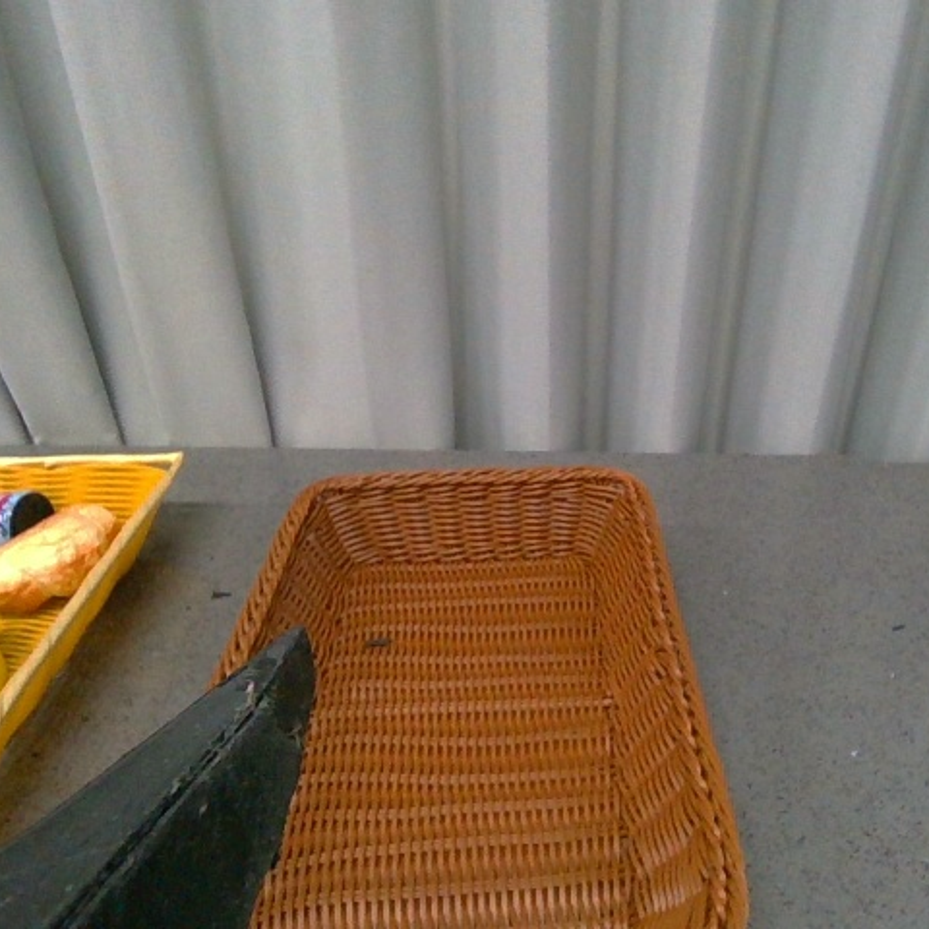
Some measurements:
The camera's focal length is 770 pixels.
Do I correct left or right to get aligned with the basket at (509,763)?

left

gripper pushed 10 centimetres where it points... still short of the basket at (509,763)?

Yep.

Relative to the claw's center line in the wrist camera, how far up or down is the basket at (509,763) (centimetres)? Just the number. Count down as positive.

25.9

